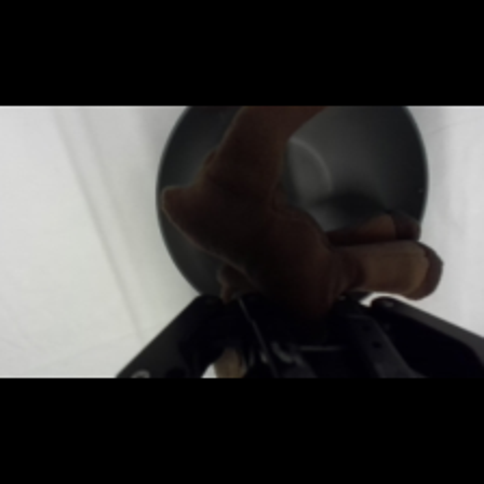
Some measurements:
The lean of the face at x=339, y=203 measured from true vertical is 36 deg.
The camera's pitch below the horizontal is 76 deg.
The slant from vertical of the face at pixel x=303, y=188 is 89 deg.
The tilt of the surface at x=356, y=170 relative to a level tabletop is 64 deg.
